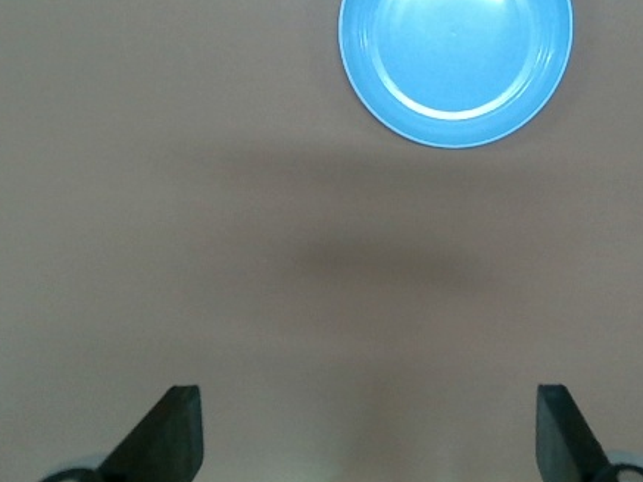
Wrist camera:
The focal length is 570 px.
Q1. Which vertical way does the arm shift, in its camera's picture, to aim straight at the blue plate near (455, 28)?
(A) up
(B) down
A1. A

Q2. How far must you still advance to be level with the blue plate near (455, 28)?
(A) 348 millimeters
(B) 585 millimeters
(C) 1655 millimeters
(D) 984 millimeters
A2. A

Q3. The blue plate near (455, 28), left of the hand or right of it?
(A) right
(B) left
A3. A

